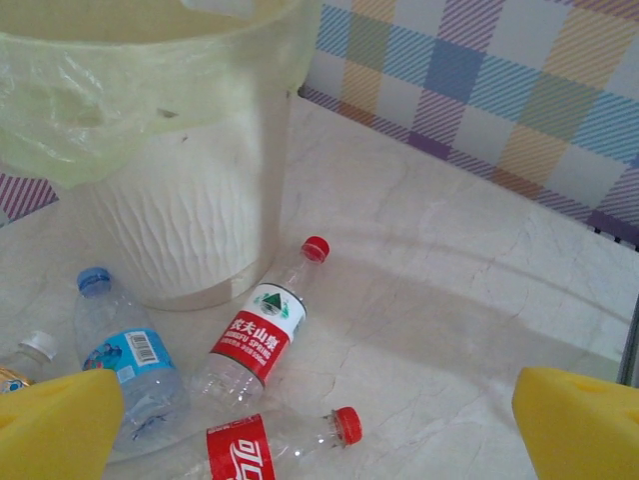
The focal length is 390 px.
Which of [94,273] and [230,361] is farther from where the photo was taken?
[94,273]

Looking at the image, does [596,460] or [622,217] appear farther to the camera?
[622,217]

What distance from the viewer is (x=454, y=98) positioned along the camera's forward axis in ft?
2.293

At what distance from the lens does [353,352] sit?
1.402 feet

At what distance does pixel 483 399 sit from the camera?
40.0 centimetres

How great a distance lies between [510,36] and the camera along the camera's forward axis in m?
0.594

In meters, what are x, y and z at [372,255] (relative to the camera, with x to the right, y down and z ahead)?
(0.079, 0.019, 0.527)

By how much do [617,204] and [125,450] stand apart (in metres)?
0.757

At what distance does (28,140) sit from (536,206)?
0.658 m

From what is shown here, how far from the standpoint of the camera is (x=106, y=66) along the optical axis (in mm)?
223

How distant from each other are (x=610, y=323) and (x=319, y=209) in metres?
0.401

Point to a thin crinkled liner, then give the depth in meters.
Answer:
[130, 110], 0.243 meters

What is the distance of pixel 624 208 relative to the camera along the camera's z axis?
0.623 m

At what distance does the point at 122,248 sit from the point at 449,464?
14.27 inches

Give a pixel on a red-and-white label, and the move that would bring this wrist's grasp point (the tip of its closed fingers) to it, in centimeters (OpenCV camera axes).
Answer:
(255,334), offset (-5.5, 5.1, 27.2)

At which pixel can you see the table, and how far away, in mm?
(449, 260), 531 mm

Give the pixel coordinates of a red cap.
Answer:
[348, 426]

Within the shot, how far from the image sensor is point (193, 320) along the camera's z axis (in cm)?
44.1

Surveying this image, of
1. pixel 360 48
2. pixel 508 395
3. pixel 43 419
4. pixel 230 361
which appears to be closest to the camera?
pixel 43 419

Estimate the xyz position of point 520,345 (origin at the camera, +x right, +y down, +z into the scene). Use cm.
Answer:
(23.8, 12.0, 44.7)

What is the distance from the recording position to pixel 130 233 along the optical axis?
13.52 inches
